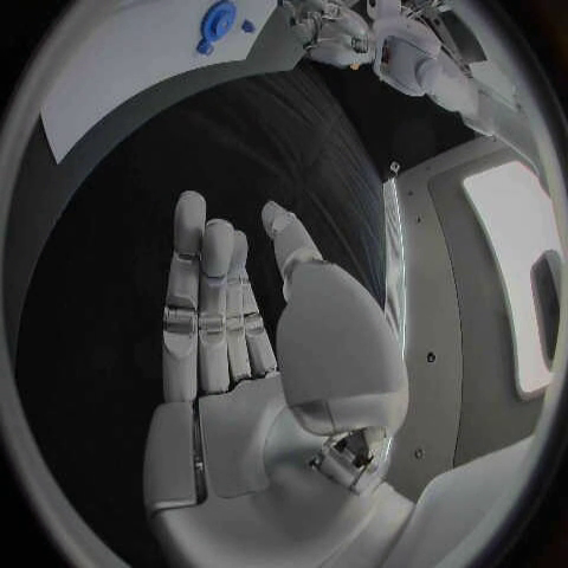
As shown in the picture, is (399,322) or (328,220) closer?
(328,220)

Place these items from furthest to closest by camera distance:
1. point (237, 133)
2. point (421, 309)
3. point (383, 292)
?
point (383, 292)
point (421, 309)
point (237, 133)

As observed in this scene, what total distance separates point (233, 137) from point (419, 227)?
84.54 inches

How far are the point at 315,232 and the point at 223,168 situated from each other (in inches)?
24.68

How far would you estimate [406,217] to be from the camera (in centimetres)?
171.8

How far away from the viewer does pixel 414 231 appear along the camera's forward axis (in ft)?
5.076

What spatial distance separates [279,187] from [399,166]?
258.8 cm

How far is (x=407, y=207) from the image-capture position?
1739 millimetres

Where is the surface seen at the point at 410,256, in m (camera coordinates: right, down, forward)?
(1.585, -0.269, 1.542)

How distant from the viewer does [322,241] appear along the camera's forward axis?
102.4 cm

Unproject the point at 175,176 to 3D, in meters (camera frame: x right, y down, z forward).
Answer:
(-0.408, -0.339, 0.500)

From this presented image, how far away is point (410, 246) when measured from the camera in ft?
5.152

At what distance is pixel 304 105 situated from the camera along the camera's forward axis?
1.134 meters

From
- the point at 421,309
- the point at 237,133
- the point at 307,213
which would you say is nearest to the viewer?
the point at 237,133

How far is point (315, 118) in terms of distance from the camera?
3.963ft

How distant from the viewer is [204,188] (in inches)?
22.99

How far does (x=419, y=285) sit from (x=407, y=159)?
1.809 m

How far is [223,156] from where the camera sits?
646 mm

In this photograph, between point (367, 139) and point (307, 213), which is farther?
point (367, 139)

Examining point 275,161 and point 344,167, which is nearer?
point 275,161

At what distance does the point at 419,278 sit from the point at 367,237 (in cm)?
73.0

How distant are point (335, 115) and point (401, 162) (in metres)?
1.389

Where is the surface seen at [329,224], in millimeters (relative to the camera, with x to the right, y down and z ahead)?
(367, -348, 1100)
